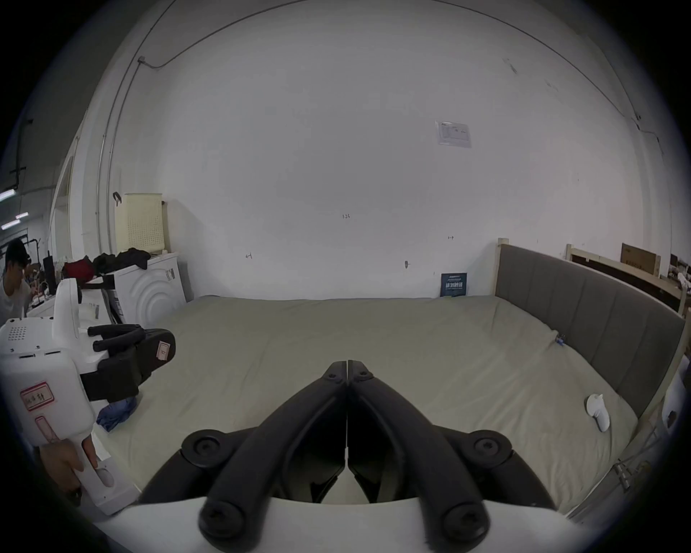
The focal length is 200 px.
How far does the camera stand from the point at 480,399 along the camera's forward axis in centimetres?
38.2

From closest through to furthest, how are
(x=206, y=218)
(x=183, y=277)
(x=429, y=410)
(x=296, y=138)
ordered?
1. (x=429, y=410)
2. (x=296, y=138)
3. (x=206, y=218)
4. (x=183, y=277)

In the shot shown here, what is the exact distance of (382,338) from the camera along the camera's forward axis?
0.722m

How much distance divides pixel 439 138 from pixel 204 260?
1.735 m

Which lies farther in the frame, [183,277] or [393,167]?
[183,277]

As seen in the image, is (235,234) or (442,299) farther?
(235,234)

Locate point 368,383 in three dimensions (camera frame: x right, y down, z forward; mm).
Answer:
(10, 48, 83)

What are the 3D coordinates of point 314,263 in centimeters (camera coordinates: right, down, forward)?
(-18.0, -7.9, 117.9)

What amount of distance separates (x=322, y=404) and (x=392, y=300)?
104.9 centimetres

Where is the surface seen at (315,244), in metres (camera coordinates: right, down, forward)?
(-0.175, -0.183, 1.152)

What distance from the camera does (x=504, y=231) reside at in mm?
1008

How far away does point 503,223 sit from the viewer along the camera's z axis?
0.997 meters

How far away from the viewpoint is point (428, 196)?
3.352 feet

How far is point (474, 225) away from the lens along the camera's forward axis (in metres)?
1.028

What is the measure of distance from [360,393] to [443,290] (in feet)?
3.974

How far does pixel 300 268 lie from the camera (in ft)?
3.920

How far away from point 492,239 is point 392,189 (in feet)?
2.257

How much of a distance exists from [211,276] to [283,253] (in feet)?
2.043

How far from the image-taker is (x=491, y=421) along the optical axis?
1.020ft

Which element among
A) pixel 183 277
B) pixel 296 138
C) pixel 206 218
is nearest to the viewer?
pixel 296 138

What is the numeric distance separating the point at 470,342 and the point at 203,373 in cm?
91.2

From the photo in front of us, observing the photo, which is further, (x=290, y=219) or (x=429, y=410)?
(x=290, y=219)

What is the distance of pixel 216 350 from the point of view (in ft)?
2.099
